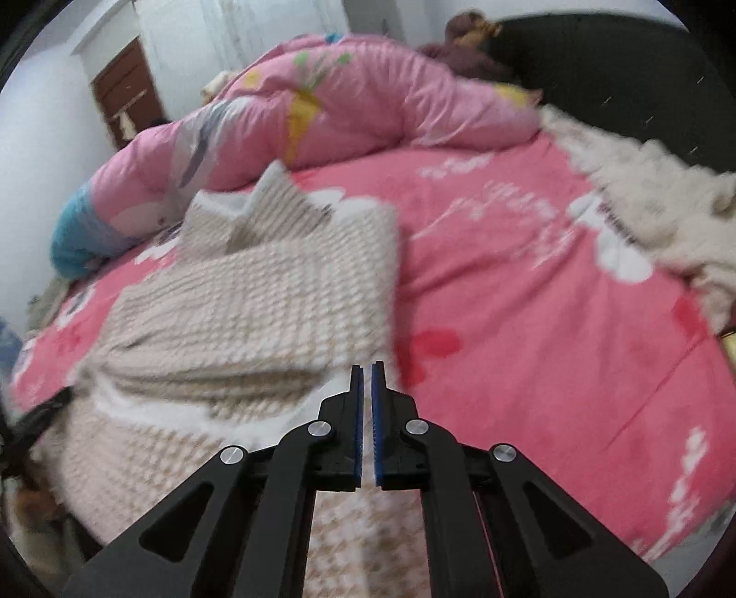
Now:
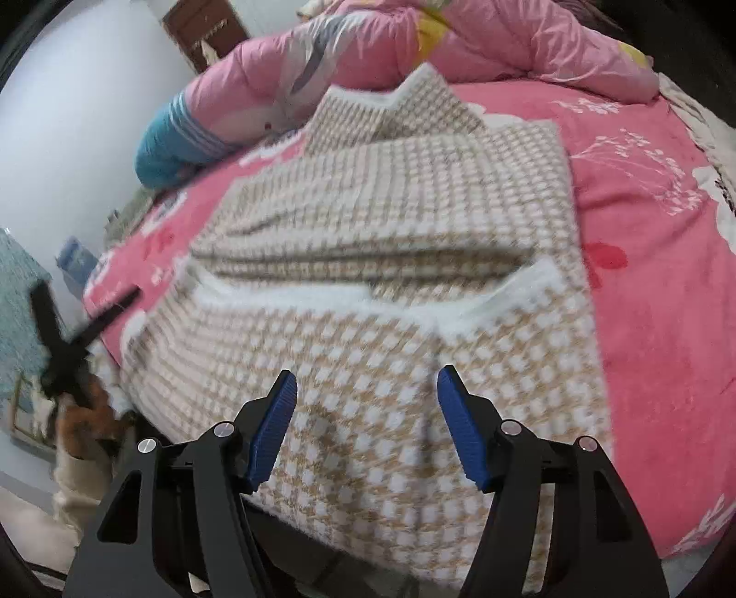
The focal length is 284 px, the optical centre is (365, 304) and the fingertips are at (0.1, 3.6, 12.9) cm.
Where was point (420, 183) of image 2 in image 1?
[253, 299]
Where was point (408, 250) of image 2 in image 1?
[228, 375]
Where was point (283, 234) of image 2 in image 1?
[148, 354]
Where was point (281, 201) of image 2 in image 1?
[150, 318]
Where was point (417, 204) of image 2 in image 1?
[245, 324]
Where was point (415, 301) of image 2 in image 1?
[244, 418]
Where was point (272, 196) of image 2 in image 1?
[145, 311]
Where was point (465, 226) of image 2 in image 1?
[271, 349]
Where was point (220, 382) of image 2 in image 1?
[112, 483]
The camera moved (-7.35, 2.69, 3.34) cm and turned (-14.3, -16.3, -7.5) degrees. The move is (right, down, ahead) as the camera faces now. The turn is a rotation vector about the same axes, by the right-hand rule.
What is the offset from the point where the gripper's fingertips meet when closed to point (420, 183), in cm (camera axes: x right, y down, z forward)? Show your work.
In image 1: (253, 299)
Lens distortion: too large to triangulate
Depth by eye ≈ 22.6 cm
Right of the camera ≈ 4.8 cm
Down from the camera ≈ -10.4 cm
Offset = (right, down, depth) - fingertips = (4.8, -10.4, 22.6) - (0.1, 3.6, 12.9) = (4.7, -14.0, 9.7) cm
Would closing now pinch that exact spot? no
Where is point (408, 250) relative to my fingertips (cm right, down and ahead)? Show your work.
In image 1: (228, 375)
Lens distortion: too large to triangulate
Depth by eye ≈ 18.2 cm
Right of the camera = (x - centre x) * depth / focal length = (408 - 365) * 18.2 / 284 = 2.8 cm
Down from the camera = (y - centre y) * depth / focal length = (250 - 304) * 18.2 / 284 = -3.5 cm
Offset = (right, down, depth) - fingertips = (2.8, -3.5, 18.2) - (0.1, 3.6, 12.9) = (2.7, -7.1, 5.3) cm
Would closing now pinch that exact spot? no
